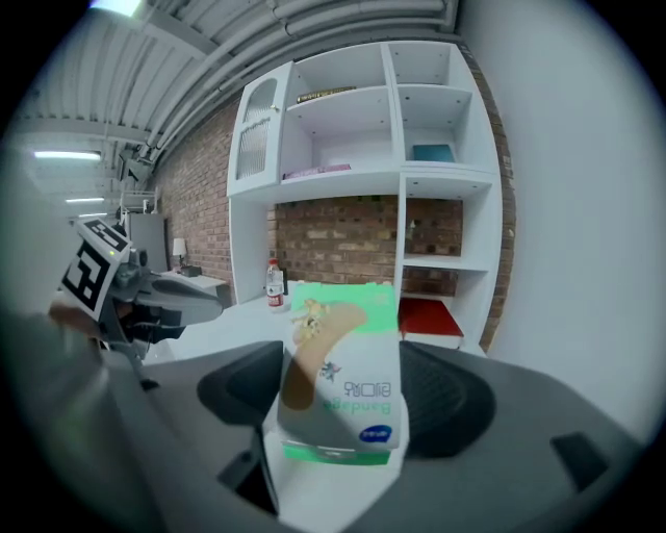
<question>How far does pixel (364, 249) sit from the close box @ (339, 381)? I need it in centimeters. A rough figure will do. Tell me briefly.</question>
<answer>The actual distance between the close box @ (339, 381) and pixel (364, 249) is close to 71 cm.</answer>
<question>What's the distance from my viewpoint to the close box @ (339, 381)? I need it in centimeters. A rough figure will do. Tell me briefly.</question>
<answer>The range from the camera to the close box @ (339, 381) is 7 cm.</answer>
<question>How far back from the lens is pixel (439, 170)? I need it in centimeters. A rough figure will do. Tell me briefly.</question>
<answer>Pixel (439, 170) has a depth from the camera of 34 cm.</answer>
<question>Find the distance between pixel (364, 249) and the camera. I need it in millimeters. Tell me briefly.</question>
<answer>From the lens, pixel (364, 249) is about 759 mm away.</answer>
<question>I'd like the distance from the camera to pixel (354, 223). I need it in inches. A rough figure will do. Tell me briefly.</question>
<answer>In camera coordinates, pixel (354, 223) has a depth of 30 in.</answer>
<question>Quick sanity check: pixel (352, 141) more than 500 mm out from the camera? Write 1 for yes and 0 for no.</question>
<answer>1</answer>
